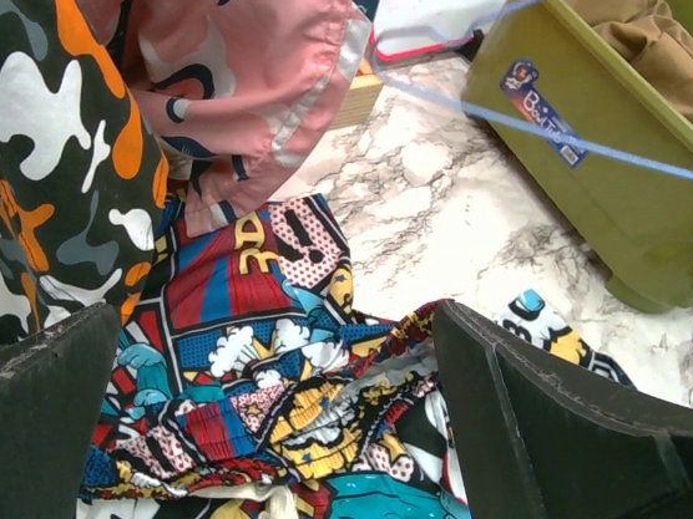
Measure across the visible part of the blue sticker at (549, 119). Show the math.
Actual span ≈ 11.9 cm
Opposite edges: (510, 68), (581, 161)
Apparent span = sqrt((581 - 510)^2 + (161 - 68)^2) = 117 px
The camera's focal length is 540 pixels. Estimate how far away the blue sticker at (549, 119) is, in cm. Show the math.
Distance from the camera = focal length * actual span / apparent span = 540 * 11.9 / 117 = 54.9 cm
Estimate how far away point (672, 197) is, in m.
0.438
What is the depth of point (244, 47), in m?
0.307
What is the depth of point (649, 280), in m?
0.485
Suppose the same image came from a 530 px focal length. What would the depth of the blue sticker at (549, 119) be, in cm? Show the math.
Distance from the camera = focal length * actual span / apparent span = 530 * 11.9 / 117 = 53.9 cm
